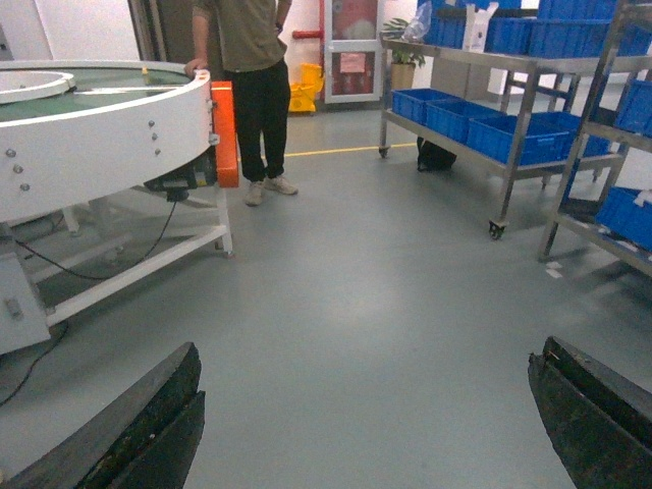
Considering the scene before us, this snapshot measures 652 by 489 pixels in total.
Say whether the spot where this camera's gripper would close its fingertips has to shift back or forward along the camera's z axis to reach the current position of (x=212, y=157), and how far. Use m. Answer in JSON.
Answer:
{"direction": "forward", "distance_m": 1.563}

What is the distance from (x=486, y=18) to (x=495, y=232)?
3.839 feet

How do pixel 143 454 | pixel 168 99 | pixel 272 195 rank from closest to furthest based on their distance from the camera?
pixel 143 454, pixel 168 99, pixel 272 195

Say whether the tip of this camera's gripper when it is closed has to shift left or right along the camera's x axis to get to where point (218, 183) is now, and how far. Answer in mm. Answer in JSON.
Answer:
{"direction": "left", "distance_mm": 481}

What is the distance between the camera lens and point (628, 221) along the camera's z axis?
5.521ft

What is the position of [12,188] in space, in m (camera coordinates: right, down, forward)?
(-0.802, -0.168, 1.019)

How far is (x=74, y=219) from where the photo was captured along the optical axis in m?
2.146

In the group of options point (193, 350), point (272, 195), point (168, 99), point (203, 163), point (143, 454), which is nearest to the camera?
point (143, 454)

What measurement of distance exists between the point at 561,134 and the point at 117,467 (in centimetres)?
240.5

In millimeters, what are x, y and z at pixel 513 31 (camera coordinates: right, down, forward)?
(948, -1197, 2169)

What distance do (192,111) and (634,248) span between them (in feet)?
6.016

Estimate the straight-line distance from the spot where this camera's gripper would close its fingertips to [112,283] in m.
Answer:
1.665

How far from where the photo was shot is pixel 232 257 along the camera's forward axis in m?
2.033

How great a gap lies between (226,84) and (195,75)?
0.846 feet

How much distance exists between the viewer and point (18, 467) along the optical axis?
1.103 meters

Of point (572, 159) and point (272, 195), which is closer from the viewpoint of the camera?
point (572, 159)

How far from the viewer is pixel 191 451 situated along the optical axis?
0.311 feet

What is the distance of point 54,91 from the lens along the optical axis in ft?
4.962

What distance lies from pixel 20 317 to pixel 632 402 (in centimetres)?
152.3

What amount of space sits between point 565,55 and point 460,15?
0.700 m

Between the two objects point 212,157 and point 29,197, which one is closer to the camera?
point 29,197

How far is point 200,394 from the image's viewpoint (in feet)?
0.334

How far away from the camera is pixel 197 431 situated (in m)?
0.099

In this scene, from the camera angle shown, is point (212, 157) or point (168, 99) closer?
point (168, 99)

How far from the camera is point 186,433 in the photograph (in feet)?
0.300

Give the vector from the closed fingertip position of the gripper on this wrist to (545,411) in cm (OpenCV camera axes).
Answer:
(4.4, 1.6, 0.2)

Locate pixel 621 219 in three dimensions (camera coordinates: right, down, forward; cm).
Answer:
(119.8, -15.3, 171.0)
